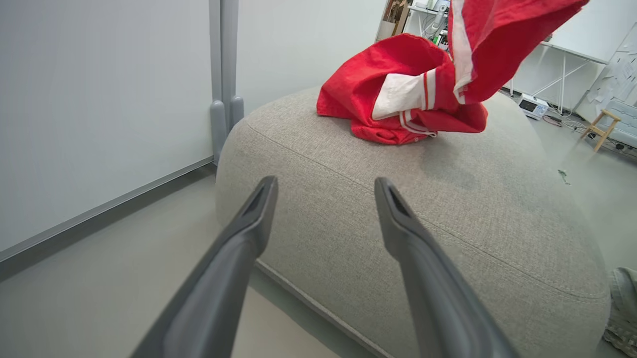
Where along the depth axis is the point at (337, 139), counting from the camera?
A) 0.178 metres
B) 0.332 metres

B)

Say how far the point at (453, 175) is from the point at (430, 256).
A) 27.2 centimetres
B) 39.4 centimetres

A)

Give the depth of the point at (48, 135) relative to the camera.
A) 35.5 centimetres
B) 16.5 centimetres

A)

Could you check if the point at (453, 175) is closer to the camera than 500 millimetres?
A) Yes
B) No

A)

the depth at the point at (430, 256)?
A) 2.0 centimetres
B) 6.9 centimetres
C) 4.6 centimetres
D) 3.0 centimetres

B)

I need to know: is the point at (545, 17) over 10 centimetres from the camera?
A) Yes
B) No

A)

